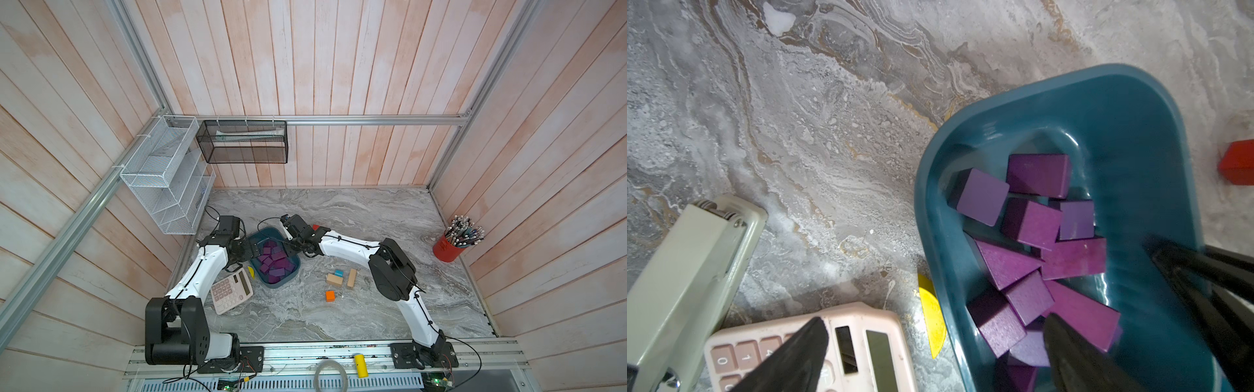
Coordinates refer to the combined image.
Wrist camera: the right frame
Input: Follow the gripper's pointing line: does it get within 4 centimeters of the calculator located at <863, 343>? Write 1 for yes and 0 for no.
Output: 0
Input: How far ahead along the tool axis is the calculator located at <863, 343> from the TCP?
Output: Around 2.8 centimeters
